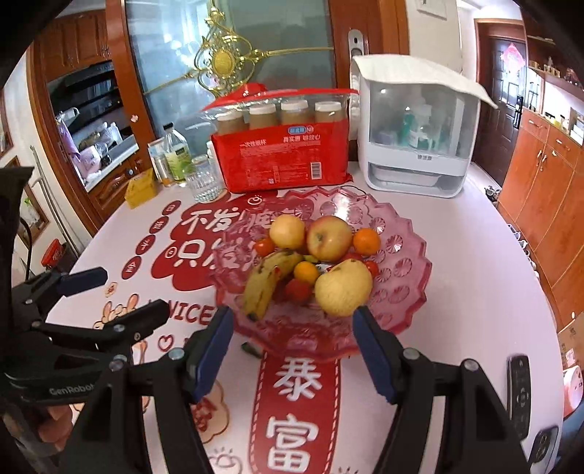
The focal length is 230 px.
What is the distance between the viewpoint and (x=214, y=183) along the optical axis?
508mm

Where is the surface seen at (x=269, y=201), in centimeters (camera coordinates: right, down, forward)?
(-3.8, -8.1, 35.8)

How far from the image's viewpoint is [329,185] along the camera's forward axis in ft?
1.619

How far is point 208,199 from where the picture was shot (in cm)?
51.2

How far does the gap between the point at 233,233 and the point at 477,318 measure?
0.387 m

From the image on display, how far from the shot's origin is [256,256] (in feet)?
1.071

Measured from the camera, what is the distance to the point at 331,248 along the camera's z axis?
0.959 feet

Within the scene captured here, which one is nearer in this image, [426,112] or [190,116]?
[426,112]

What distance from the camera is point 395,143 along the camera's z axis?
1.213ft

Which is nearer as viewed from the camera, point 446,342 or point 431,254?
point 446,342

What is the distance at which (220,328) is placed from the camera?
95mm

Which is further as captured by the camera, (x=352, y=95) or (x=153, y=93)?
(x=153, y=93)

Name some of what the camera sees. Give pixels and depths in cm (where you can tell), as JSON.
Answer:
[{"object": "remote", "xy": [520, 394]}, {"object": "white dispenser box", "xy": [416, 131], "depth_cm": 34.6}, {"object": "banana", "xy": [266, 280], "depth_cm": 25.3}, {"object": "red apple", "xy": [329, 238], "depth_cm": 29.2}, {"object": "pink glass fruit bowl", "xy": [405, 255]}]

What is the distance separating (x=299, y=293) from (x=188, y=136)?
0.614m

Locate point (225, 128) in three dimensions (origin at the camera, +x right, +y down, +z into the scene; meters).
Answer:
(-0.139, -0.250, 0.392)

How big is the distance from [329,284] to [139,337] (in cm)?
19.3

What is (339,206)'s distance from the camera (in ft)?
1.174

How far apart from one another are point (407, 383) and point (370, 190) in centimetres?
46.3
